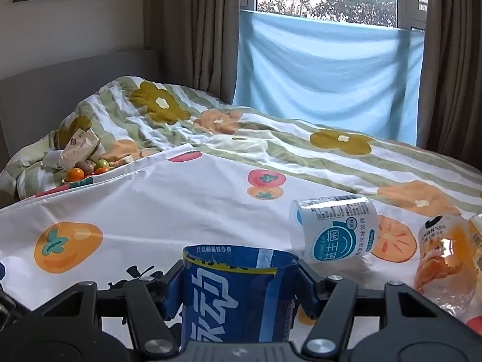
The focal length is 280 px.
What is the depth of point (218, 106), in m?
1.502
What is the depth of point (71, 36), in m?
1.077
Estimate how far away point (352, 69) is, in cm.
132.3
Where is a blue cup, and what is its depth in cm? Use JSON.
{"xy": [238, 291], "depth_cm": 10.6}
